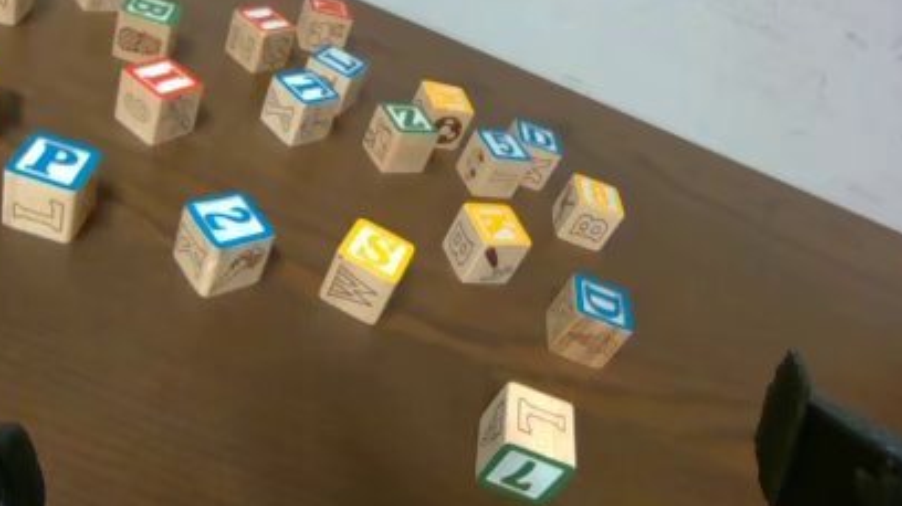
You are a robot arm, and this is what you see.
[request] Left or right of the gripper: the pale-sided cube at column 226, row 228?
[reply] Left, judging by the image.
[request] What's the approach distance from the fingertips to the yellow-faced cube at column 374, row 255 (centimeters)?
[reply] Roughly 21.1 centimetres.
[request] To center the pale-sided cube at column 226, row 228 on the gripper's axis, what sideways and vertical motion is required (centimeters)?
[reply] You'd move 6.7 centimetres left and 5.9 centimetres down.
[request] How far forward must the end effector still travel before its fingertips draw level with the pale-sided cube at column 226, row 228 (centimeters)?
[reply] Roughly 19.6 centimetres ahead of the tips.
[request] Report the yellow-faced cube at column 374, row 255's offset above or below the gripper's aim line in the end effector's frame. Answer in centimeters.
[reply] Go 7.9 centimetres down.
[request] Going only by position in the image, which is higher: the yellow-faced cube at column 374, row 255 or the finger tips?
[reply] In the image, the yellow-faced cube at column 374, row 255 appears higher than the finger tips.
